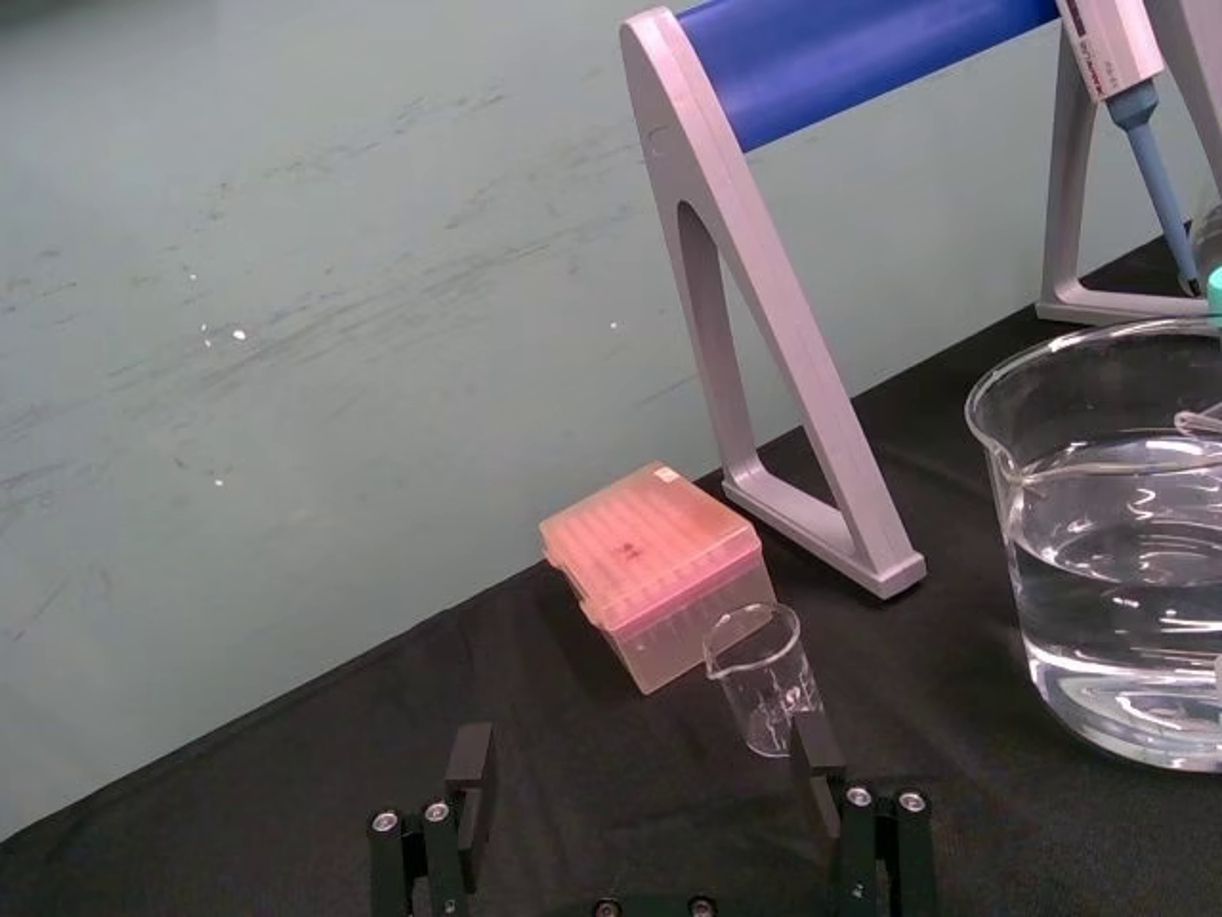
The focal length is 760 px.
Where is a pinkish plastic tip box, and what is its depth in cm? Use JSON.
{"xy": [655, 558], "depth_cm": 32.3}
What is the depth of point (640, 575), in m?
0.316
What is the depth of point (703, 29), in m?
0.284
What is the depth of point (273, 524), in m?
0.649
